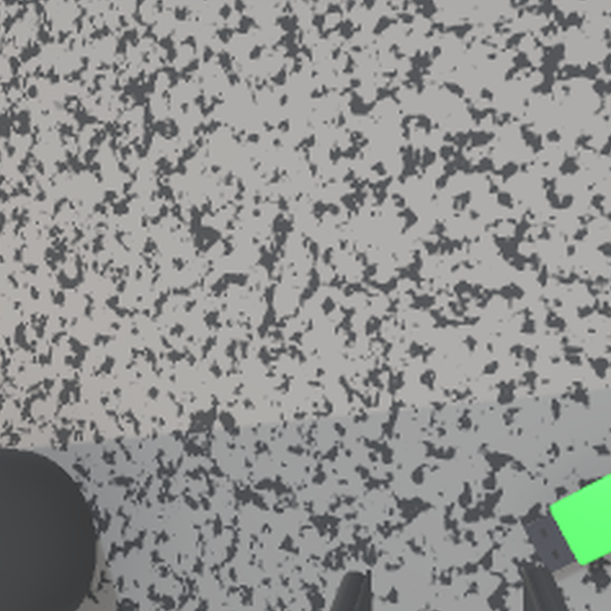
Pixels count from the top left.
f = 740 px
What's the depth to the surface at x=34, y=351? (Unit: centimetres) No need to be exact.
27 centimetres

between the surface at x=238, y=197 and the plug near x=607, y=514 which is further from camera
The surface at x=238, y=197

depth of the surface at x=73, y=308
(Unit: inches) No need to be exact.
10 inches

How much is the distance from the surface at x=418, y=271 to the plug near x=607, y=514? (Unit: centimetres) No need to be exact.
8 centimetres

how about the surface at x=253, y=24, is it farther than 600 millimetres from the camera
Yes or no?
No

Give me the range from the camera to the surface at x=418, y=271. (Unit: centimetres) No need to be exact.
21 centimetres

